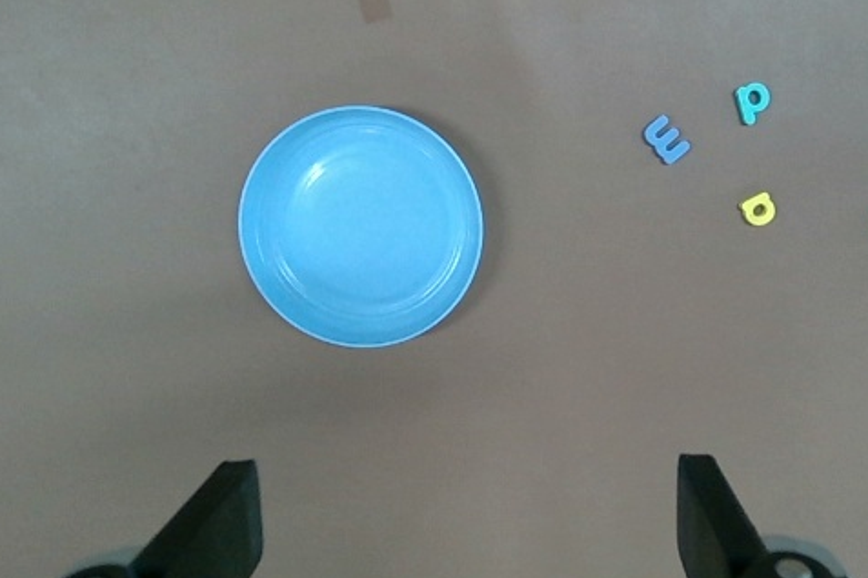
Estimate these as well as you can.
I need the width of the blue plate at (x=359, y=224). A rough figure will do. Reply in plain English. roughly 0.20 meters
